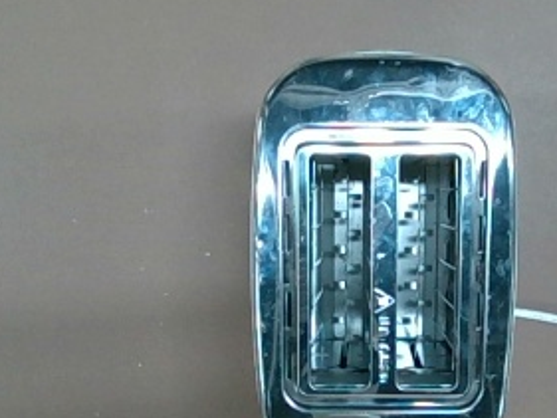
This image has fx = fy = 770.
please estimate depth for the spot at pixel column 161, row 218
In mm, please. 642mm
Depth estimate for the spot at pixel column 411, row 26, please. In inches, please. 24in
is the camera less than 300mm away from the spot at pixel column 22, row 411 no
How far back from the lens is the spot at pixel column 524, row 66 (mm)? 611mm
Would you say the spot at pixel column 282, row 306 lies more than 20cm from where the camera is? yes
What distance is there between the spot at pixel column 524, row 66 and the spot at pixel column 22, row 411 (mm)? 501mm
